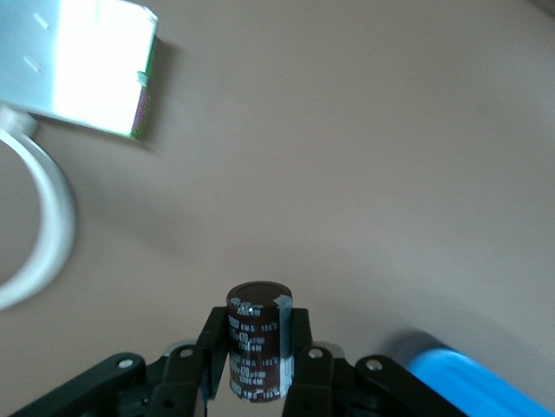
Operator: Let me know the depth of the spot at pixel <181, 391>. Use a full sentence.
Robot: From the look of it, the spot at pixel <181, 391> is 0.090 m from the camera.
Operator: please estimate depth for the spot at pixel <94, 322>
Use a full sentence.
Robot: The distance from the camera to the spot at pixel <94, 322> is 0.306 m.
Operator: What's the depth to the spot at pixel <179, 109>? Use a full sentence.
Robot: The distance between the lens and the spot at pixel <179, 109> is 0.301 m.
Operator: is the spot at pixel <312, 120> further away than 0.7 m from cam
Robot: no
